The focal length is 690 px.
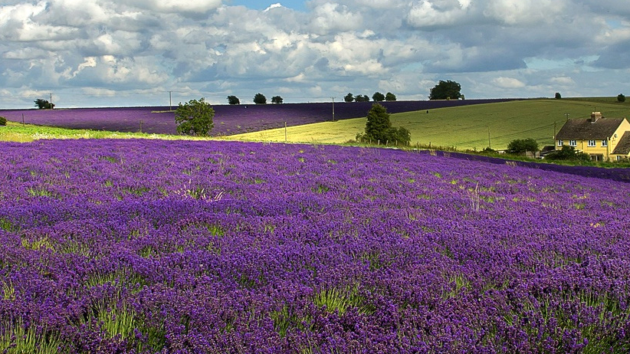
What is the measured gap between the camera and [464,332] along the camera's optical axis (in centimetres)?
354

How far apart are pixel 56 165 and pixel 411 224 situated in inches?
300

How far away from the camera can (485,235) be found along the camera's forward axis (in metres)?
6.01

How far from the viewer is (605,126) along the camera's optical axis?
70.1 metres

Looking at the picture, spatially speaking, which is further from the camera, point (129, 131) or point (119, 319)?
point (129, 131)

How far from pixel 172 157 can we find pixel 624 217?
980 cm

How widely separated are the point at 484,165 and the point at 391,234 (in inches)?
634

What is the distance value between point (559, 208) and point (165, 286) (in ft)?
23.0

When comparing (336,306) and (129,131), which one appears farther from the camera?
(129,131)

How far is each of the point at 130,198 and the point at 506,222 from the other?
4.26 meters

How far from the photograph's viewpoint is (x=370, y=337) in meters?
3.49

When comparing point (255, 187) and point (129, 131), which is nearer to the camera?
point (255, 187)

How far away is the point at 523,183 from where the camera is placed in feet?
48.1

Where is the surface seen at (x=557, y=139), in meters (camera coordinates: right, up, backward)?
(24.99, 3.88, -70.20)

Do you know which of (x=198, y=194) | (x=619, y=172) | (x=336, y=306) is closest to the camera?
(x=336, y=306)

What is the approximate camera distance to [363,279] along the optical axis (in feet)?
14.7

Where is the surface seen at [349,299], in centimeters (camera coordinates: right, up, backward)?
(21, -70, -418)

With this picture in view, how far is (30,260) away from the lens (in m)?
4.65

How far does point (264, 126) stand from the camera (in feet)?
220

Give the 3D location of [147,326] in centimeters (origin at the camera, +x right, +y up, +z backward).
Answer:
(-83, -73, -362)

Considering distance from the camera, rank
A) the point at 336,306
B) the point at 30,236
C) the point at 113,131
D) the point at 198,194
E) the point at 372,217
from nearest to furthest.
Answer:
the point at 336,306
the point at 30,236
the point at 372,217
the point at 198,194
the point at 113,131

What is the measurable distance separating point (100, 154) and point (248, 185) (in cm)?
636

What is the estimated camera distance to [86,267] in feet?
14.6
